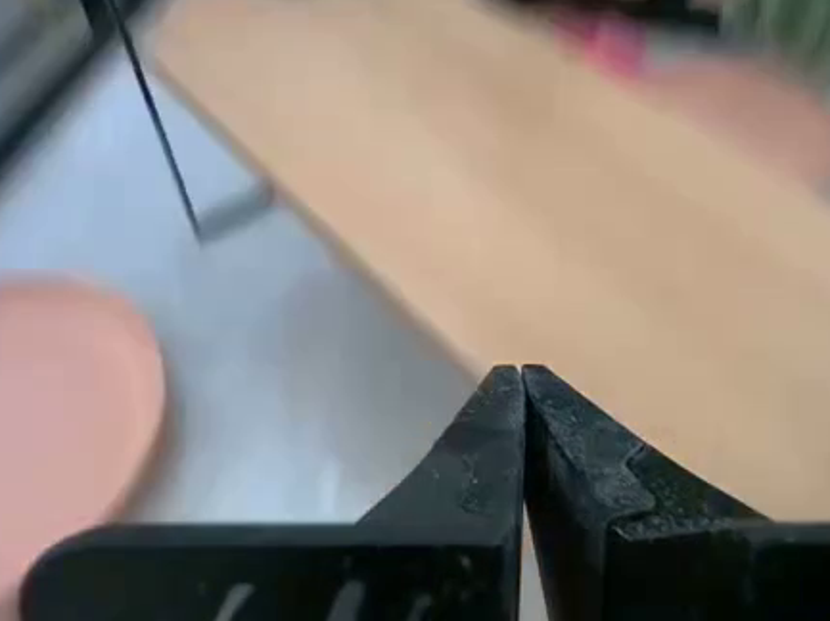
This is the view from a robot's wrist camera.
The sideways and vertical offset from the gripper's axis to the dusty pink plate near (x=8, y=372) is 0.276 m left and 0.115 m down.
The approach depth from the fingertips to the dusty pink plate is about 0.218 m.
